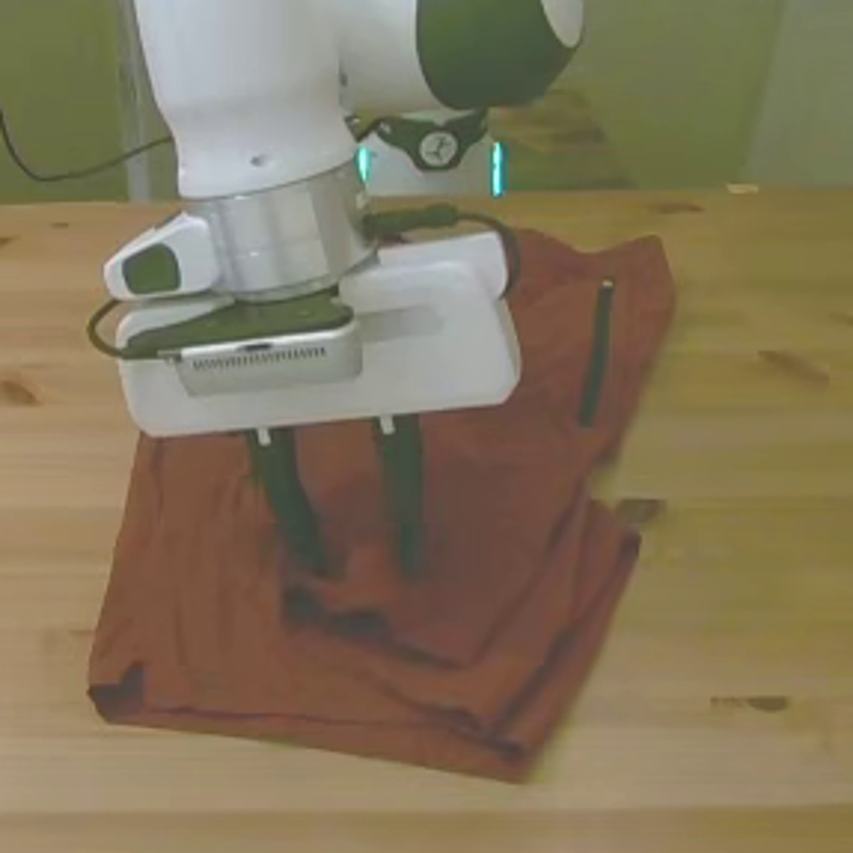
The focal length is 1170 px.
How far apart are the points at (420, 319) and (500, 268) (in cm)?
4.4
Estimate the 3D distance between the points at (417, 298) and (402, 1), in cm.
13.6
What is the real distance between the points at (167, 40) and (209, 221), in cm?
8.3
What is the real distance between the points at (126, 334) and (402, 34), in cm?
19.9
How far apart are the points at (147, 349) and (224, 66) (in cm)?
16.0
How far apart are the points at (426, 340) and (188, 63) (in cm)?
16.7
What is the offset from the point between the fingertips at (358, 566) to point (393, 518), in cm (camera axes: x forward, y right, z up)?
-2.9, 1.6, 3.1
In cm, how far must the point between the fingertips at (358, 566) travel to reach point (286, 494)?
5.7
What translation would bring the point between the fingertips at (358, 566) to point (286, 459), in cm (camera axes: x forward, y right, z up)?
-1.4, -3.8, 5.9
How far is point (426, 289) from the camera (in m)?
0.54
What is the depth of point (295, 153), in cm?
51.9
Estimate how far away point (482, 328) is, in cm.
53.4
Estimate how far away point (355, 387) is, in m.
0.56
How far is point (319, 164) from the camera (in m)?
0.52
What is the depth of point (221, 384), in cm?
58.7
